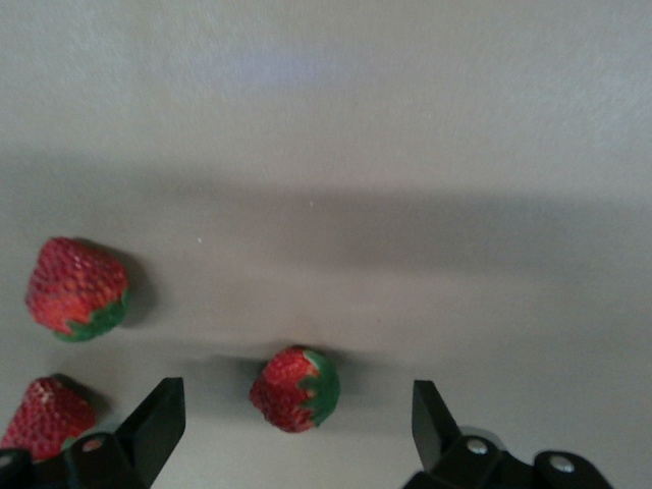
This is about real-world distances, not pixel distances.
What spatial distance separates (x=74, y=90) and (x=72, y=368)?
0.379 feet

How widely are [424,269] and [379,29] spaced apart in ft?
0.292

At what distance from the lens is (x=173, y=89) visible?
139 millimetres

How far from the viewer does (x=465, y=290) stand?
16.0cm

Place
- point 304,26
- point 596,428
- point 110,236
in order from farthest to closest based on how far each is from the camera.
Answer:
point 596,428
point 110,236
point 304,26

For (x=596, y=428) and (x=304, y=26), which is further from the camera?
(x=596, y=428)

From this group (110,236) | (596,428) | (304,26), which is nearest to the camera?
(304,26)

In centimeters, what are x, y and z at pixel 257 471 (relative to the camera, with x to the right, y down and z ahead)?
(-3.4, 10.6, 18.5)

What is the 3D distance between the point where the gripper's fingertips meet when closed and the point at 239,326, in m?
0.037

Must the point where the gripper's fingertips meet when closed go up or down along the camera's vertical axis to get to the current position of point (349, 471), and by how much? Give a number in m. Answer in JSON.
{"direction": "down", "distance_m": 0.046}

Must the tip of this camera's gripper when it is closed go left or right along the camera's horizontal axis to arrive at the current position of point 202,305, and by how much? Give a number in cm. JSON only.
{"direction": "left", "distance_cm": 4.1}

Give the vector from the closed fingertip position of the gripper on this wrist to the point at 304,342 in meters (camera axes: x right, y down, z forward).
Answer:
(0.000, -0.019, 0.003)

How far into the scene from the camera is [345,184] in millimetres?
148

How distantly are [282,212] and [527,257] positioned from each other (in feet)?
0.322

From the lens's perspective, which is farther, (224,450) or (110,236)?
(224,450)

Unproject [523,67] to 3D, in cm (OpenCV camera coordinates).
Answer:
(6.8, -6.2, 13.7)

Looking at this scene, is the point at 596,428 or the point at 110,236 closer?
the point at 110,236

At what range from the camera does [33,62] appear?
136mm

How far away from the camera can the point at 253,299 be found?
16.1 centimetres

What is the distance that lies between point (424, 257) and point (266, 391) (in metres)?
0.083

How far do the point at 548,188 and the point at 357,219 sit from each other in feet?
0.241

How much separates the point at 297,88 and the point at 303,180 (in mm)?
33

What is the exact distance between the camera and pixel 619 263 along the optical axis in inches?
6.16

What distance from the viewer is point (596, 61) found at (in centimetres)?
13.6

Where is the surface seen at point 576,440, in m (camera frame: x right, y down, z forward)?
(0.114, 0.090, 0.180)

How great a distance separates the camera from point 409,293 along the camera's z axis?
6.31 inches

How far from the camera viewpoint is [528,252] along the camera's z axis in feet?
0.510
